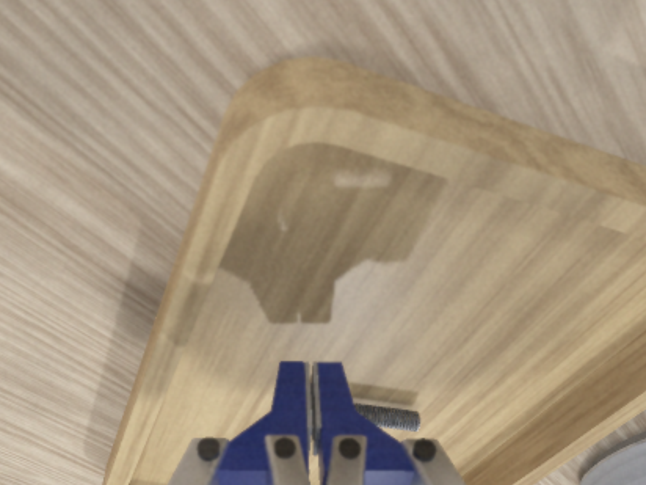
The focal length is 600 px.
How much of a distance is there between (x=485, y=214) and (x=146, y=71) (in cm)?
7.2

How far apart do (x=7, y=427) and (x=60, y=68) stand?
12.8 centimetres

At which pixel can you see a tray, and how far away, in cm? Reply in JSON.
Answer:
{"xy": [431, 288], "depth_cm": 14.0}

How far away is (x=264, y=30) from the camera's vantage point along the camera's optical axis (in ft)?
0.321

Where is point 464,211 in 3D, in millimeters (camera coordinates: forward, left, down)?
(124, -29, -6)

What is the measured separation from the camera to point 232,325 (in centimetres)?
14.5

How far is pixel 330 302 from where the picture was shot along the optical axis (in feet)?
0.462

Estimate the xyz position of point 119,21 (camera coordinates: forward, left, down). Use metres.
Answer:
(0.095, 0.033, -0.036)

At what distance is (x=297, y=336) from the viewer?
0.490 feet

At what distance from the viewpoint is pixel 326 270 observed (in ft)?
0.438

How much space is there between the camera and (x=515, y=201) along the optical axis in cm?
12.3

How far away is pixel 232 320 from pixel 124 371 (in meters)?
0.040

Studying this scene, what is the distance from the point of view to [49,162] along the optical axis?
0.112 metres

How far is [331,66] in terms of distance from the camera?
10.0cm
